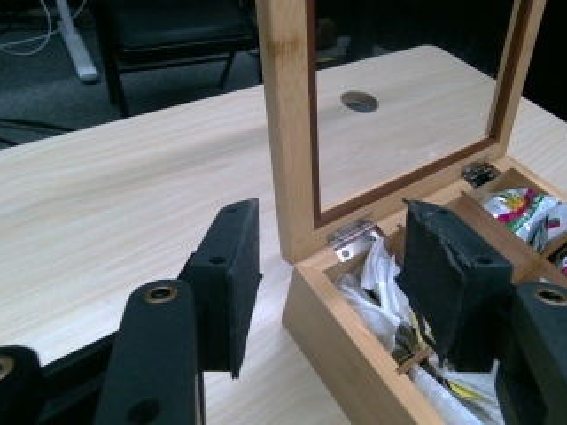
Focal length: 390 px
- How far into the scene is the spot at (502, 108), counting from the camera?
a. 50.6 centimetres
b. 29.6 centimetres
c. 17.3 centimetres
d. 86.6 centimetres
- b
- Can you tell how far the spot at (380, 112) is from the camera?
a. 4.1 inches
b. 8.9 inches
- b
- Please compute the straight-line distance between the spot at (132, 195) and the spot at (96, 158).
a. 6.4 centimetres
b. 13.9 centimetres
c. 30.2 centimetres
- a
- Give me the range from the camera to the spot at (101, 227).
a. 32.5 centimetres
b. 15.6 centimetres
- a
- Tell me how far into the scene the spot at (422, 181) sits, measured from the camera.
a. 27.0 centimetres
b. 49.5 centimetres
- a
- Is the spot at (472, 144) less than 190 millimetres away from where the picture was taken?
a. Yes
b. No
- b
